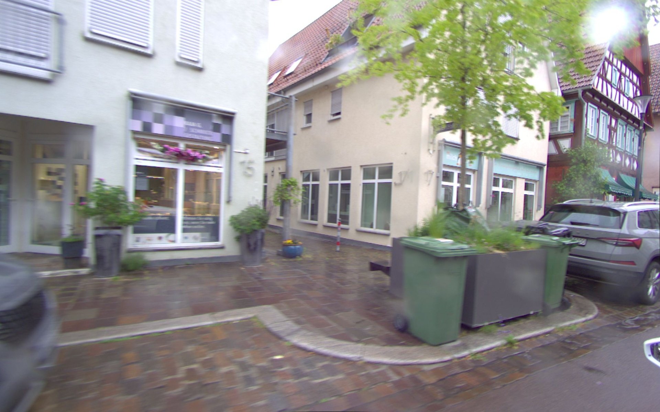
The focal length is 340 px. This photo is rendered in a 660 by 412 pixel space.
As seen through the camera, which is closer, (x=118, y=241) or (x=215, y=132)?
(x=118, y=241)

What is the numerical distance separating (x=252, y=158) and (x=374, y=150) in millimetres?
4381

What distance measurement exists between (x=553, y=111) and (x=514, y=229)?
1508mm

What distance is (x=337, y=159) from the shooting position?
12.0 metres

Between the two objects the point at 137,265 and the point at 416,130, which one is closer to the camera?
the point at 137,265

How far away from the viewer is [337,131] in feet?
39.5

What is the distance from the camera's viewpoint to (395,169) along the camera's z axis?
9757 mm

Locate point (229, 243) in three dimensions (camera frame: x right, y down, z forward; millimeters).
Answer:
(-2173, 719, 7131)

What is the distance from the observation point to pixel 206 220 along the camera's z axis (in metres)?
7.01

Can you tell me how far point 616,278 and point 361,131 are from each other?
7.52m

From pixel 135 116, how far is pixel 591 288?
8243mm

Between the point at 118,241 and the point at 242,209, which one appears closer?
the point at 118,241

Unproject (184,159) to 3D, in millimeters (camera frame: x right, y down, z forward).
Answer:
(-2848, -909, 6529)

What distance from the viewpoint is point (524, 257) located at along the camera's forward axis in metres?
4.47

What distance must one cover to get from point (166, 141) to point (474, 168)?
349 inches

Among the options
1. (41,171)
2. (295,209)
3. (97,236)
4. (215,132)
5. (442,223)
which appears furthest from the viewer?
(295,209)

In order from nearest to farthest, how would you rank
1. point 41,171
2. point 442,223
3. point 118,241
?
point 442,223
point 118,241
point 41,171

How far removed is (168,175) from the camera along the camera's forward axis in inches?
540

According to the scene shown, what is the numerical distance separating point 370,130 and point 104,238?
767 cm

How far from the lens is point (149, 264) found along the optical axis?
20.4 feet

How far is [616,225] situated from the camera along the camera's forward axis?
5.31 m

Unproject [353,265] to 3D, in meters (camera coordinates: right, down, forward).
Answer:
(0.69, 1.82, 11.20)

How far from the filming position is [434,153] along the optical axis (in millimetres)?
9572
